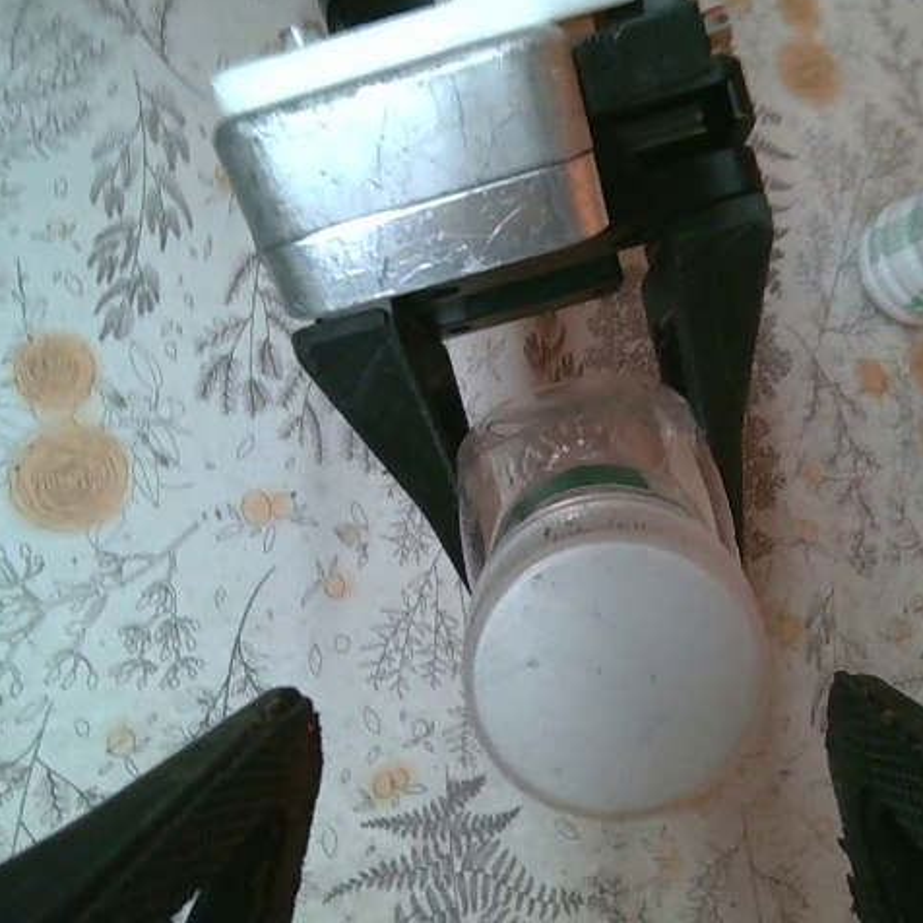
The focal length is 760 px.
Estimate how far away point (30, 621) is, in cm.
26.1
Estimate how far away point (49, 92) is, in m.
0.29
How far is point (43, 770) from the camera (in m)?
0.26
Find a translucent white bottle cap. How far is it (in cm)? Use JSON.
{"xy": [617, 642], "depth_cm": 9.4}
